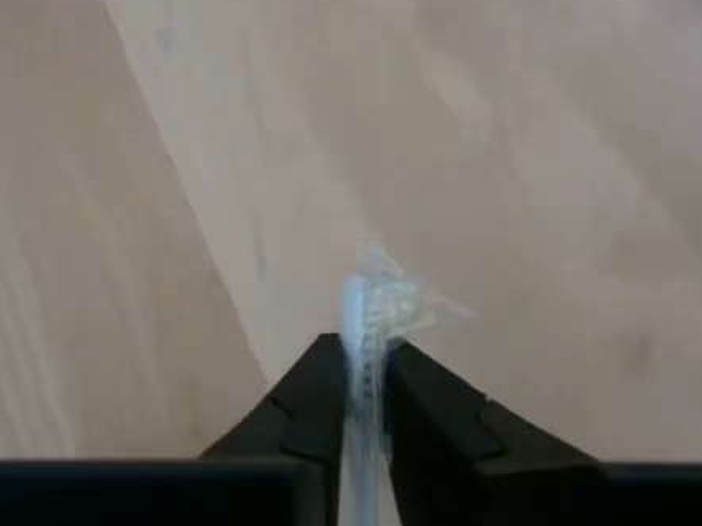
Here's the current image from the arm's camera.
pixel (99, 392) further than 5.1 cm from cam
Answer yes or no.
Yes
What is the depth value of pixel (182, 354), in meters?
0.131 m
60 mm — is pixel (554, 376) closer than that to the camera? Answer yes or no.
No
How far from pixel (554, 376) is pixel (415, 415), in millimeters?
85 mm
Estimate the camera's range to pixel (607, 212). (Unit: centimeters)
17.3 cm
